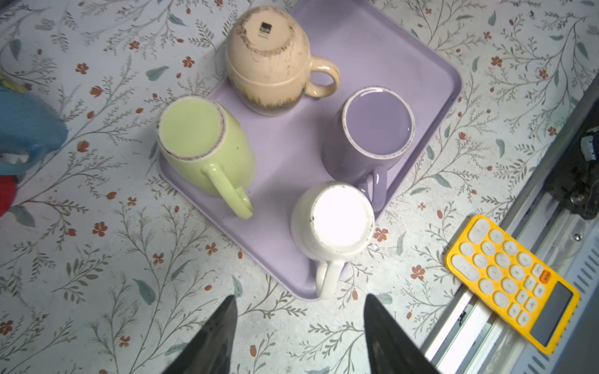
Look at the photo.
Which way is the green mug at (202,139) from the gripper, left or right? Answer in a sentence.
The side of the gripper that the green mug at (202,139) is on is the left.

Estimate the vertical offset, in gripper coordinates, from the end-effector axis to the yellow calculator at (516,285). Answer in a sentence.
The gripper's vertical error to the yellow calculator at (516,285), expressed in its own frame, is 5.0 inches down.

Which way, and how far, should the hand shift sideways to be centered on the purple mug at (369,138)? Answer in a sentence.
The lateral offset of the purple mug at (369,138) from the gripper fingertips is 2.8 inches to the right.

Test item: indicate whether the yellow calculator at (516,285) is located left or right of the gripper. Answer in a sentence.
To grasp the yellow calculator at (516,285), the jaws have to slide right.

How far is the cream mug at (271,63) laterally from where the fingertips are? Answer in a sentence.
The lateral offset of the cream mug at (271,63) from the gripper fingertips is 1.0 inches to the left.

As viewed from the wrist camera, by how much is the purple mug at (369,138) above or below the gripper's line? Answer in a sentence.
The vertical component of the purple mug at (369,138)'s offset from the gripper axis, in the wrist image, is 1.4 inches up.

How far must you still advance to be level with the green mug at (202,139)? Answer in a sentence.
In the gripper's forward direction, the gap from the tips to the green mug at (202,139) measures 4.5 inches.

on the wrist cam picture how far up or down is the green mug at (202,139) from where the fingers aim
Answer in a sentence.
To bring the jaws onto the green mug at (202,139) vertically in the wrist view, the gripper should travel 1.7 inches up.

